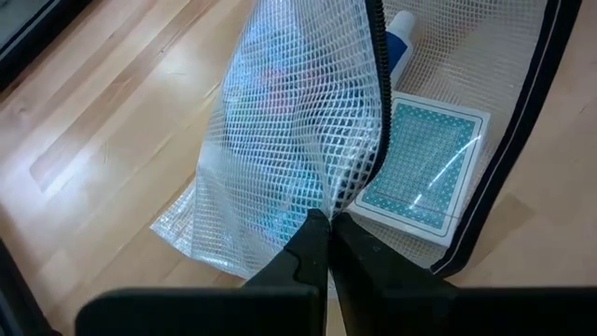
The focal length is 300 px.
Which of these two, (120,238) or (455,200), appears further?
(120,238)

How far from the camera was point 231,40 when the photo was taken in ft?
0.902

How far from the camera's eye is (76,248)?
25.8 centimetres

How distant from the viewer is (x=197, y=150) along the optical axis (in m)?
0.256

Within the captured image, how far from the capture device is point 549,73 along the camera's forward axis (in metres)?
0.213

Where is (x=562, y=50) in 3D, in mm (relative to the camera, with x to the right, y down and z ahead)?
(187, -86, 215)

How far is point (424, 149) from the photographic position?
0.208m

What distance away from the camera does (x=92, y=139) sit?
0.924ft

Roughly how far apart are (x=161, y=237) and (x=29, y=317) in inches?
4.94

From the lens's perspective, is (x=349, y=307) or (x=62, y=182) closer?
(x=349, y=307)

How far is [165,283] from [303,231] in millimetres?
195

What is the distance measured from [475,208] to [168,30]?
1.014ft

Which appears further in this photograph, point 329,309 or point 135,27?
point 135,27

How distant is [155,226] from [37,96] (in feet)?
0.673

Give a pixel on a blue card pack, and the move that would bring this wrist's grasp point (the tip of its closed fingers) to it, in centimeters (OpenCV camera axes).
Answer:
(424, 173), offset (7.4, -1.8, 9.5)

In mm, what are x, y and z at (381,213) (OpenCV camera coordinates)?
(54, 28, 203)

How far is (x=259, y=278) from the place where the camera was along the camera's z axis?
61mm

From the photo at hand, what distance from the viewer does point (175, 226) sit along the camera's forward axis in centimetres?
24.2
